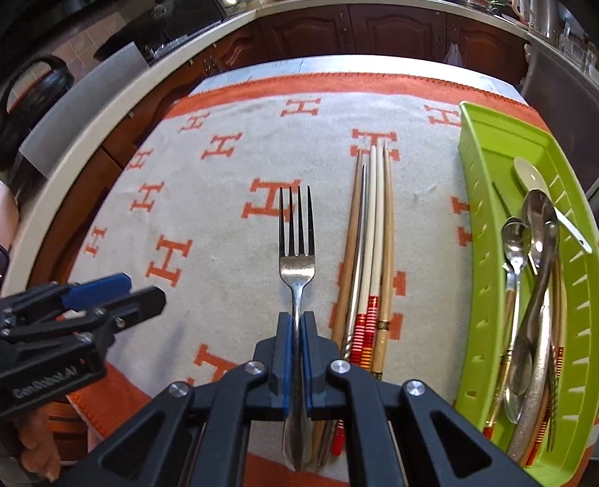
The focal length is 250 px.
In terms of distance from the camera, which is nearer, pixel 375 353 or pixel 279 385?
pixel 279 385

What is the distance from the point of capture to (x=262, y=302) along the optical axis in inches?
6.45

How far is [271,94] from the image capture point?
0.309m

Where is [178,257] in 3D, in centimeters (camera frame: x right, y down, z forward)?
(-10.8, 1.2, 20.0)

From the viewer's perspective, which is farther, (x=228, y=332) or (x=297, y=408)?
(x=228, y=332)

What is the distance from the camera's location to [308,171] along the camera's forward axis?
0.214 meters

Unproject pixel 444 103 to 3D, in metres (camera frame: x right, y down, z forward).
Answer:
(0.184, -0.180, 0.233)

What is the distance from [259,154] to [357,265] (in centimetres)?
15.7

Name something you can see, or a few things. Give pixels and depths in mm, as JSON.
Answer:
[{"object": "cloth", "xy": [214, 227], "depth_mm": 206}, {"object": "fork", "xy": [297, 275], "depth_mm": 139}]

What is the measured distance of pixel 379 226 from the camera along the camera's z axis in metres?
0.166

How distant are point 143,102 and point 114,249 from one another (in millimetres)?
353

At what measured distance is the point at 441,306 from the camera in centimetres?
13.5

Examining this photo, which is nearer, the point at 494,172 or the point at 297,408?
the point at 297,408

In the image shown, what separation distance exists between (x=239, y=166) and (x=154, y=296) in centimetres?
16.1

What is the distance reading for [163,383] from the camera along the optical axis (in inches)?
5.76

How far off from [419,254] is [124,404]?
27.4cm

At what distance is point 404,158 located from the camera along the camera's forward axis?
19.9 centimetres

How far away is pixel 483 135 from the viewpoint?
0.175m
